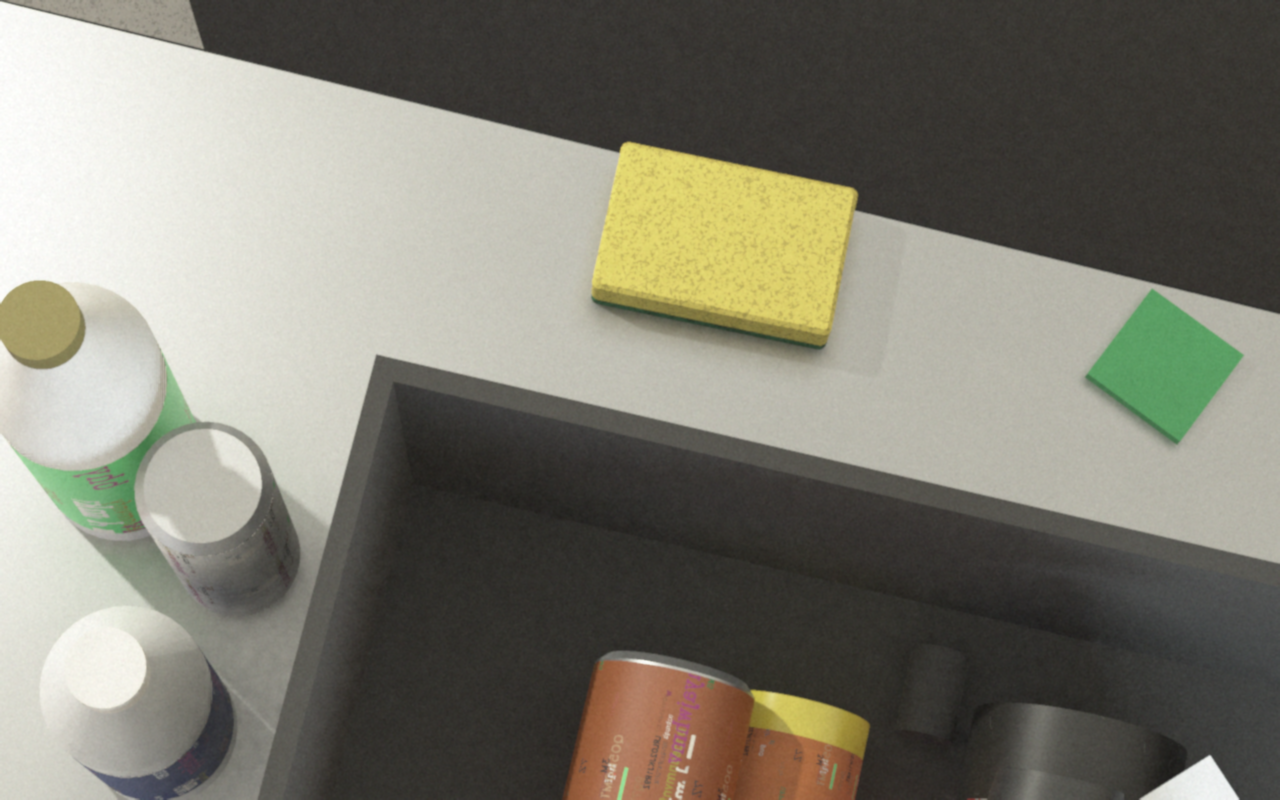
closer one? the sponge @ column 724, row 246 / the bottle @ column 138, row 704 The bottle.
Estimate how far from the lens the can @ column 218, row 517 is. No need to be exact. Don't use digits. One thousand forty-six millimetres.
please estimate depth for the point at column 216, row 299
No need to be exact. Don't use digits. One thousand two hundred eight millimetres.
What distance is the point at column 586, row 627 from the camera at? No need to be exact. Don't use digits. One thousand one hundred seventy-three millimetres.
How far off is the point at column 174, row 207 from whoever took this picture? No need to be exact. Don't use digits. One thousand two hundred eighteen millimetres.
If you stretched a string from the sponge @ column 724, row 246 straight to the can @ column 218, row 517, how long would it be? No need to be exact. Don't use digits. Two hundred seventy-two millimetres.
